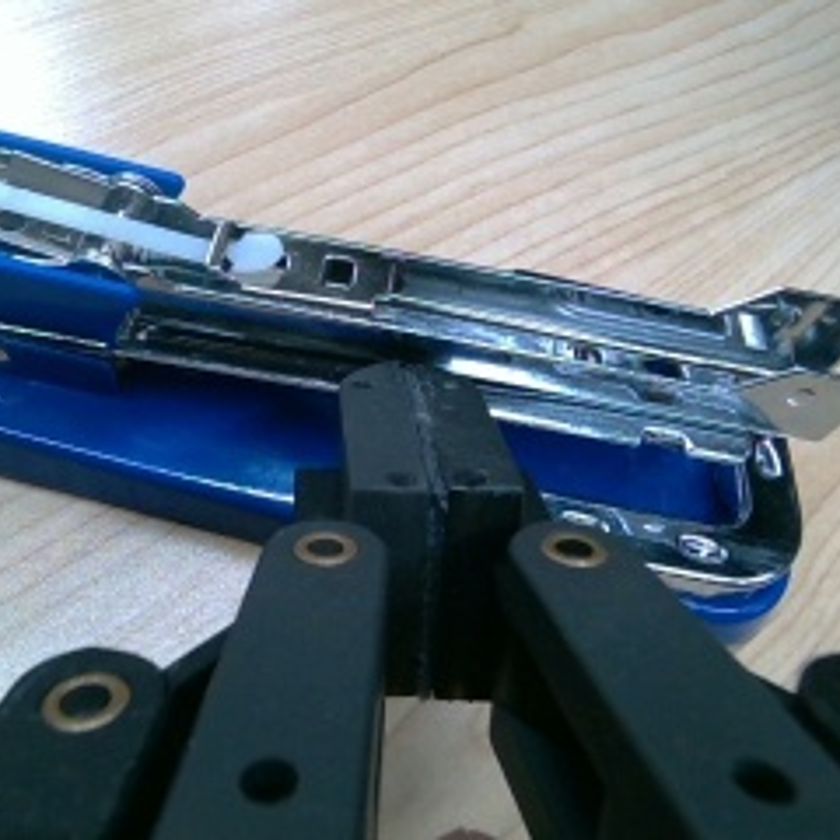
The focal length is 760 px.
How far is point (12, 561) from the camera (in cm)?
10.9
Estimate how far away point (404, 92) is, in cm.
18.8
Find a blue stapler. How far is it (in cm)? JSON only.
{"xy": [173, 327], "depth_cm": 10.7}
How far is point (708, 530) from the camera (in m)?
0.109
